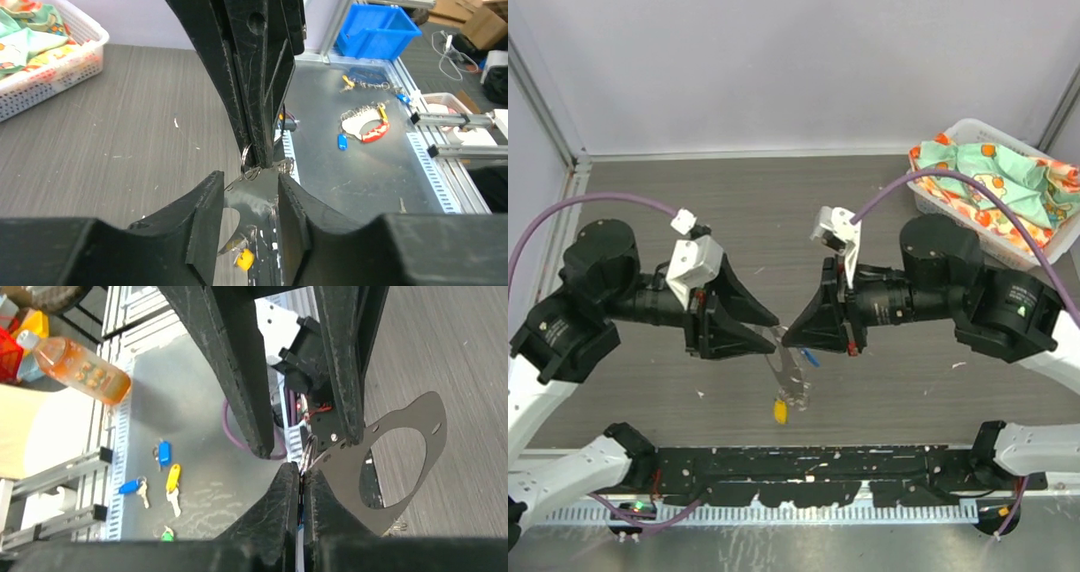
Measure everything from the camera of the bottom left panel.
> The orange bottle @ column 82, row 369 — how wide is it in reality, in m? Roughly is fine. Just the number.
0.08
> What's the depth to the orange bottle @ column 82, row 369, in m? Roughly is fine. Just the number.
0.70
